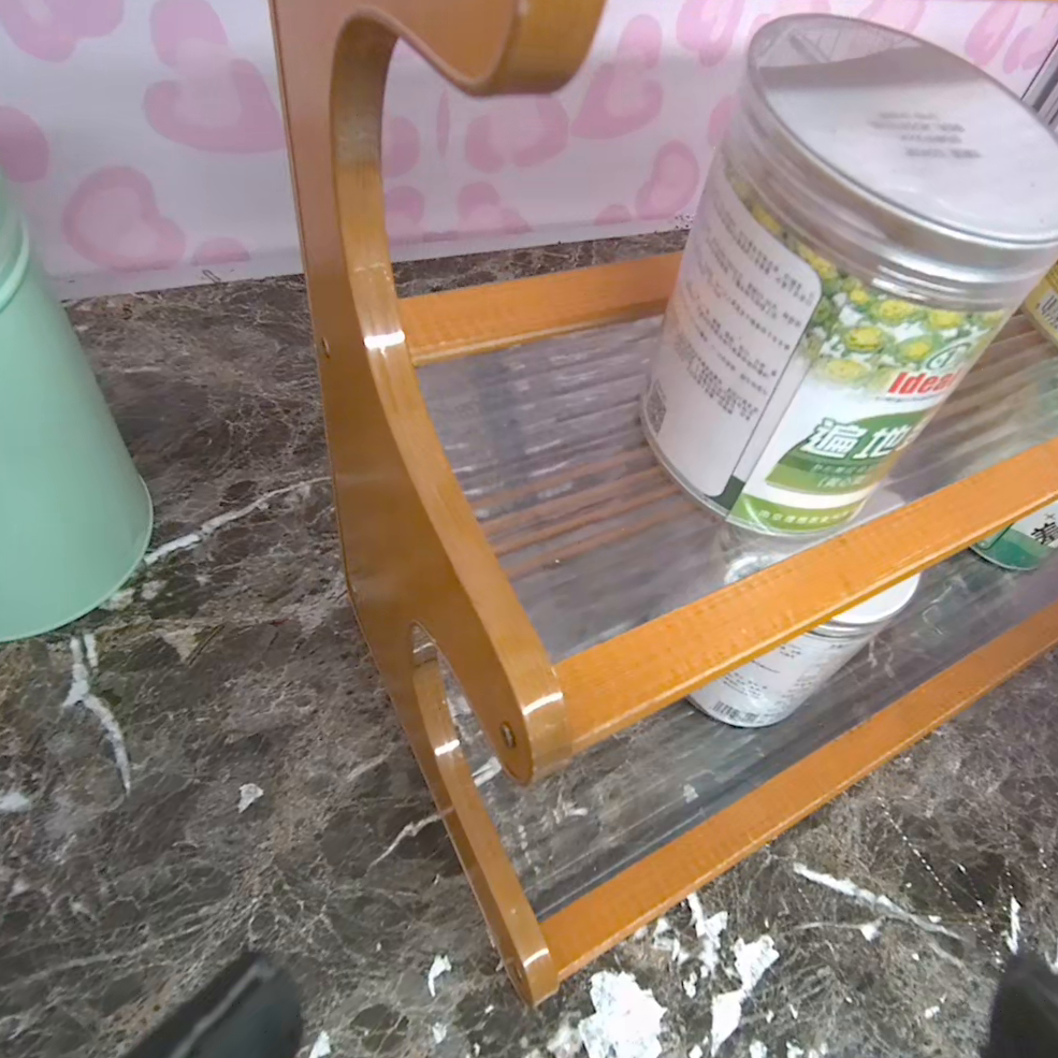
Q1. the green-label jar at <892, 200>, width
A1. approx. 76 mm

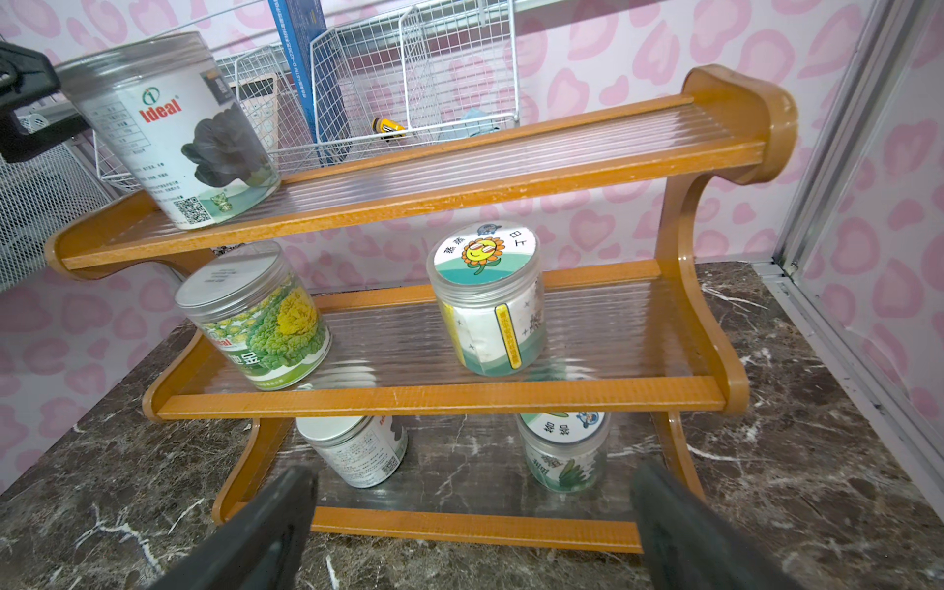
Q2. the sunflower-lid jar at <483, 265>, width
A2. approx. 77 mm

